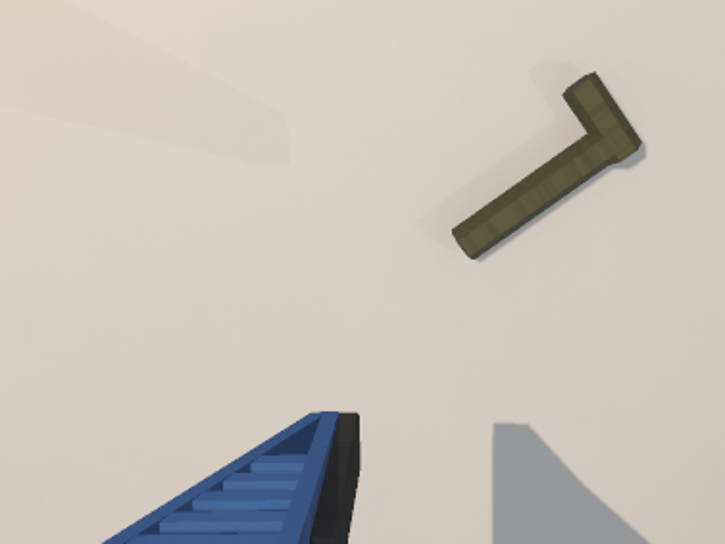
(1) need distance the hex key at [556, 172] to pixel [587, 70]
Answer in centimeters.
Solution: 1.8 cm.
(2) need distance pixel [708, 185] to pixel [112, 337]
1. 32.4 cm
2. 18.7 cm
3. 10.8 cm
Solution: 3.
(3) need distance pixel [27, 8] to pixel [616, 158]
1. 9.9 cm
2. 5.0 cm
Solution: 1.
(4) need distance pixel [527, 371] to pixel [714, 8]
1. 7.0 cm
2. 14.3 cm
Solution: 1.
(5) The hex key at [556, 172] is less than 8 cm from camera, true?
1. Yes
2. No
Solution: 2.
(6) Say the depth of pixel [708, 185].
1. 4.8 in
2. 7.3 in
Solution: 2.
